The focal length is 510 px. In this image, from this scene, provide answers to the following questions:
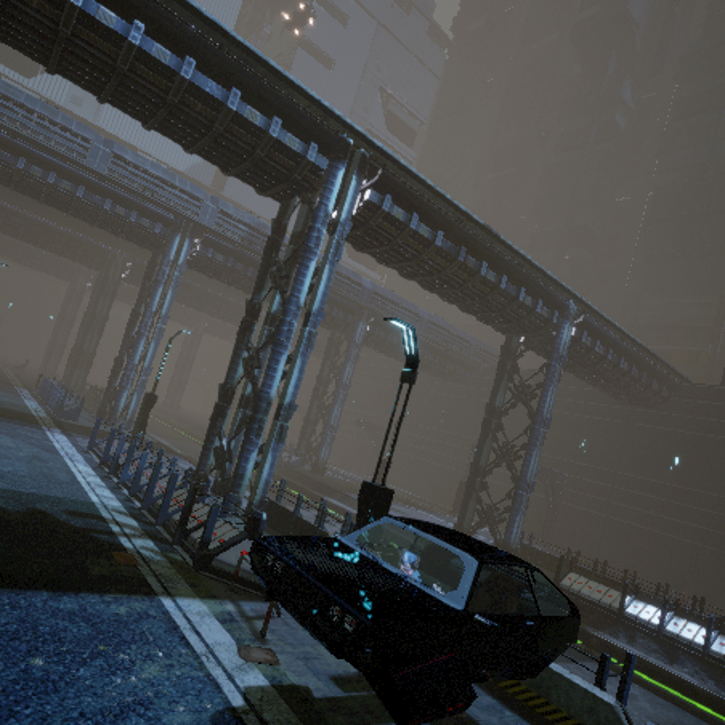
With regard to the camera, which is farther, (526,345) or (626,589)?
(526,345)

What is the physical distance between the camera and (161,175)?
1041 inches

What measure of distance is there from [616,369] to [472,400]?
16.2 meters

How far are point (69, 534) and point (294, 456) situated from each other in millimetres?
26760

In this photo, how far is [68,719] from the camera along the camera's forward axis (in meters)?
4.48

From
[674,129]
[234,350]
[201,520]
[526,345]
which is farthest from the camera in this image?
[674,129]

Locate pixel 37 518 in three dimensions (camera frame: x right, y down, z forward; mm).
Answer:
(-6303, 3023, 9324)

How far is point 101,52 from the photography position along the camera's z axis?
1201 centimetres

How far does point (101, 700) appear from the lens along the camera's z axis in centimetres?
490

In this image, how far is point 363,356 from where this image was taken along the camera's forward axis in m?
55.6

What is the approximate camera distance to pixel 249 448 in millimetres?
14685

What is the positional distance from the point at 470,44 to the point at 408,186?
252 feet

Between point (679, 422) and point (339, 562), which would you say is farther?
point (679, 422)

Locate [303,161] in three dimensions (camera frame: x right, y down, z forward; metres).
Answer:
(-1.80, -5.93, 15.18)

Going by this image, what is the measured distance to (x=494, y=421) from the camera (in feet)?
85.4

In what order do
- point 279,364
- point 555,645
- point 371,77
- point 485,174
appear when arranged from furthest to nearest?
point 485,174 → point 371,77 → point 279,364 → point 555,645

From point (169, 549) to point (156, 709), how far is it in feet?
17.5

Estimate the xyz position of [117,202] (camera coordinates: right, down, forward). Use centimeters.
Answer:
(-1276, -827, 2572)

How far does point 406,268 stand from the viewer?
20.7 metres

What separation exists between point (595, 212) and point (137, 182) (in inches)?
1865

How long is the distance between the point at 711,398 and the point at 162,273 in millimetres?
31721

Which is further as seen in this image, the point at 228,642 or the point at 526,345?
the point at 526,345

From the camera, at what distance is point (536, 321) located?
77.3 ft
